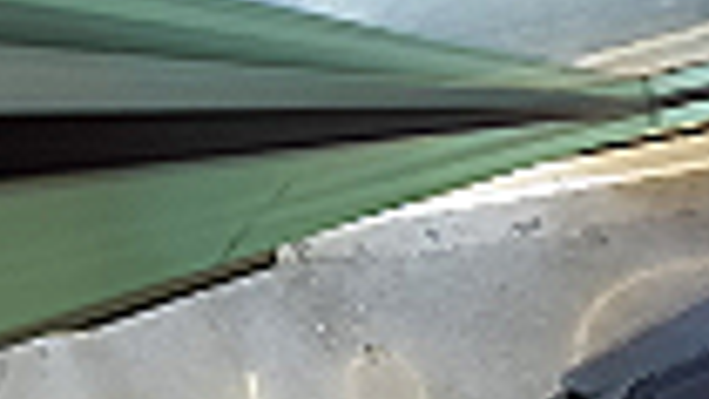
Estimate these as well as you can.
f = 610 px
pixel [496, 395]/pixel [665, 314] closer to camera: pixel [665, 314]
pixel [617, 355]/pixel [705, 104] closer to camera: pixel [705, 104]
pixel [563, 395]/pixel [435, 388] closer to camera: pixel [563, 395]
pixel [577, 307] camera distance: 1.053 m
